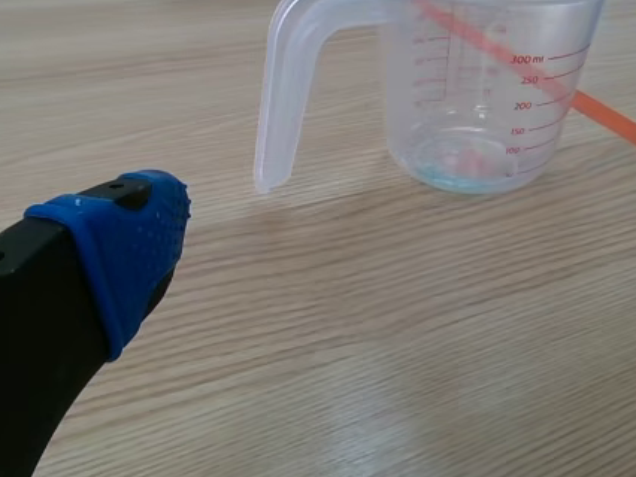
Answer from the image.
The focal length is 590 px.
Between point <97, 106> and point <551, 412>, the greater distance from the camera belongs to point <97, 106>.
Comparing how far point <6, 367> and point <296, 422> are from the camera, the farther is point <296, 422>.
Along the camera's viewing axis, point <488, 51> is 19.4 centimetres out.
